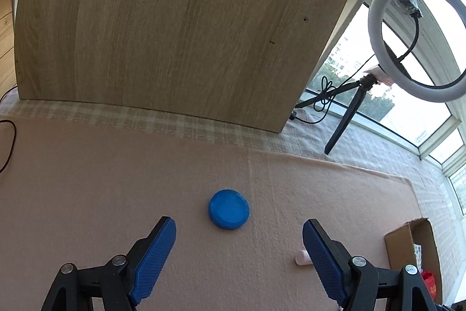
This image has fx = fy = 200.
Question: How far are the blue round lid at pixel (229, 209) and the pink mat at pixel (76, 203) from each other? No need to be exact.
Answer: 19 cm

Question: open gripper how much for the blue round lid? No need to be exact.
Answer: 5 cm

Question: Distance of the blue round lid from the lens? No need to be exact.
Answer: 24 cm

